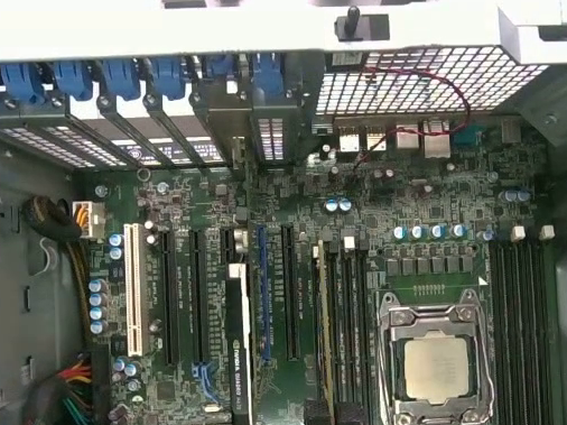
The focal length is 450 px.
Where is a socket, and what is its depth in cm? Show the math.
Pixel: (435, 362)
Edge pixels: (377, 368), (486, 357)
Apparent size = √((486 - 377)² + (368 - 357)²) = 110 px
Actual size ≈ 7.6 cm
Depth = focal length × actual size / apparent size = 450 × 7.6 / 110 = 31.1 cm
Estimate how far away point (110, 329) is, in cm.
29.5
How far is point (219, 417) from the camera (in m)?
0.30
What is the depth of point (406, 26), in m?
0.16
